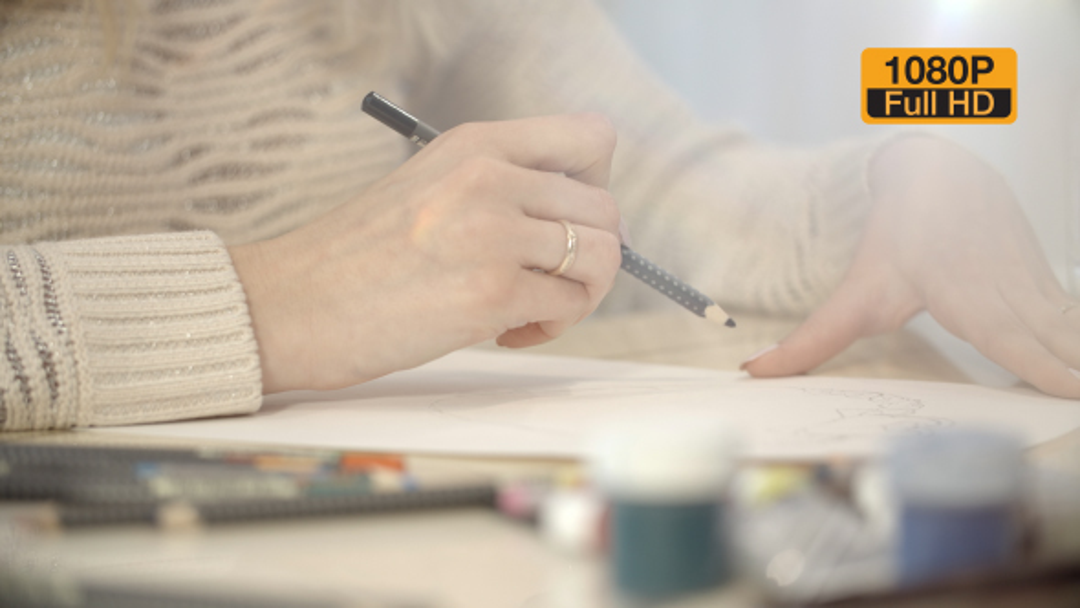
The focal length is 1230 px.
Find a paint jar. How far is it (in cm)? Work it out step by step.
Position in the image: (667, 506)
Opposite edges: (665, 423), (669, 596)
Apparent size = √((669 − 665)² + (596 − 423)²) = 173 px
Actual size ≈ 4.4 cm
Distance = focal length × actual size / apparent size = 1230 × 4.4 / 173 = 31.3 cm
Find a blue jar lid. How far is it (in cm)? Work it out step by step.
Position in the image: (956, 467)
Opposite edges: (886, 469), (1024, 467)
Apparent size = √((1024 − 886)² + (469 − 467)²) = 138 px
Actual size ≈ 3.5 cm
Distance = focal length × actual size / apparent size = 1230 × 3.5 / 138 = 31.2 cm
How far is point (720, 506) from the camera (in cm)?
31.2
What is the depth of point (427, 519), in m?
0.366
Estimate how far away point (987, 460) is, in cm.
30.9
